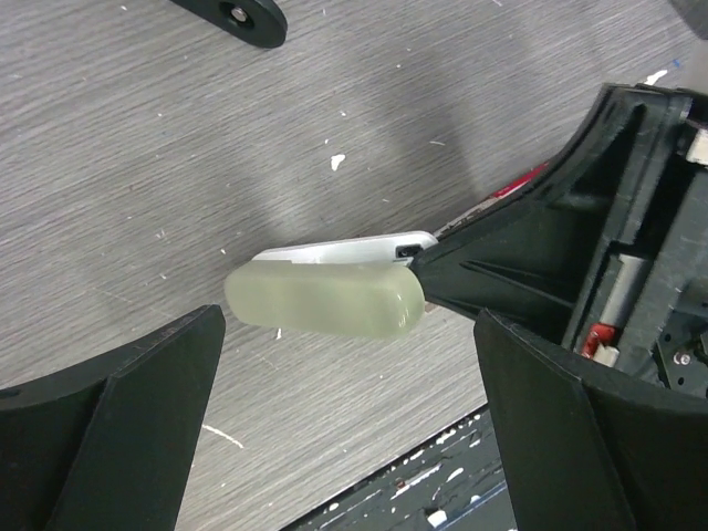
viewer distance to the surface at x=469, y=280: 18.9cm
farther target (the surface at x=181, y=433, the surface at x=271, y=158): The surface at x=271, y=158
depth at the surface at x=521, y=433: 10.9cm
